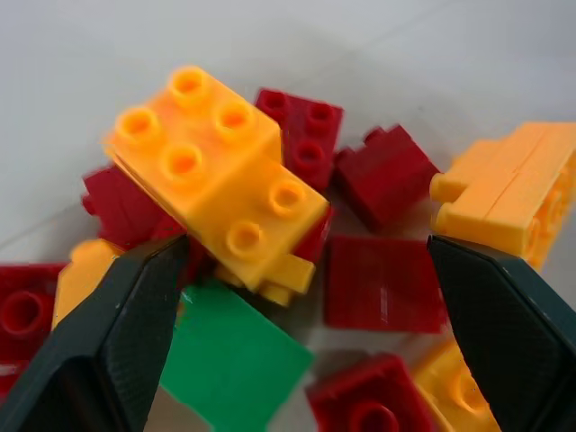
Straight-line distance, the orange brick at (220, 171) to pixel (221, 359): 5.2cm.
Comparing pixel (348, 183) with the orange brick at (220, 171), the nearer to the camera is the orange brick at (220, 171).
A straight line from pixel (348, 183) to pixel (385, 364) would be 6.1cm long.
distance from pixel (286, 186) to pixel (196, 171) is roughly 2.5cm
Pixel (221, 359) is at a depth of 9.8cm.
